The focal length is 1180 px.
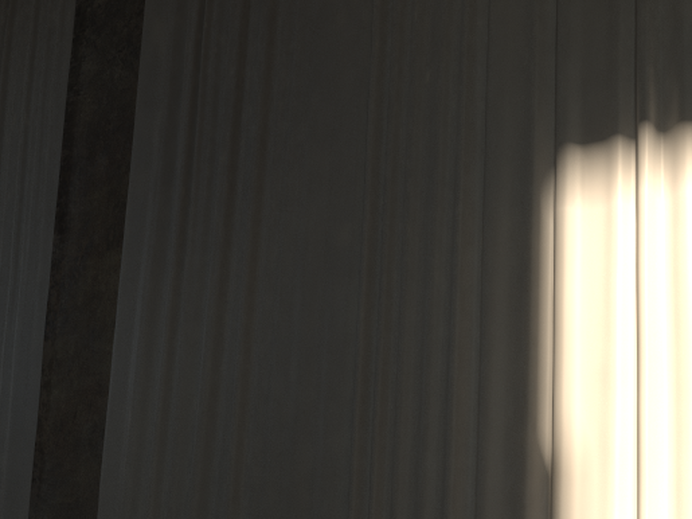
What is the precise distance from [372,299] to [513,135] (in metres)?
1.53

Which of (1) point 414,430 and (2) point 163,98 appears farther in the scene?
(2) point 163,98

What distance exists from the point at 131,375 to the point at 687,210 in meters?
4.81

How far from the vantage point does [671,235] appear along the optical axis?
743cm

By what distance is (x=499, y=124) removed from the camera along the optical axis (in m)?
8.39

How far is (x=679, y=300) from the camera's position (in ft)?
23.7

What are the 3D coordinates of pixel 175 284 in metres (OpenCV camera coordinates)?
(-1.40, 0.21, 9.83)

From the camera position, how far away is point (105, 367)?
33.9 ft

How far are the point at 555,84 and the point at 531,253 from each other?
1236 mm

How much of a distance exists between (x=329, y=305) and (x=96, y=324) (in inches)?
108

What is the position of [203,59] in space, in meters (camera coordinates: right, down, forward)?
(-1.20, -1.66, 10.38)

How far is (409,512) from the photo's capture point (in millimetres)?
7928

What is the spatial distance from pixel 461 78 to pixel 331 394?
2.44 metres

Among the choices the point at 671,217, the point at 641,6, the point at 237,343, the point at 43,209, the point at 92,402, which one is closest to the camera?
the point at 671,217

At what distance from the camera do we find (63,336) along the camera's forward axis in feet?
35.4

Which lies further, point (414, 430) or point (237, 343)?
point (237, 343)

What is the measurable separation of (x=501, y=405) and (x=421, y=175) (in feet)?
6.24

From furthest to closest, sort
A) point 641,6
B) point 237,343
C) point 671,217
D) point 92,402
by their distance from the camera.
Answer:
point 92,402 → point 237,343 → point 641,6 → point 671,217

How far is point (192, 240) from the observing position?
9872mm

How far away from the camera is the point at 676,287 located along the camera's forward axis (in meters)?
7.27

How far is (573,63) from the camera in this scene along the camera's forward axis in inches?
322

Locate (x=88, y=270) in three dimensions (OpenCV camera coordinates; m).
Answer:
(-2.33, 0.11, 10.83)

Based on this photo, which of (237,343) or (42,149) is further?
(42,149)
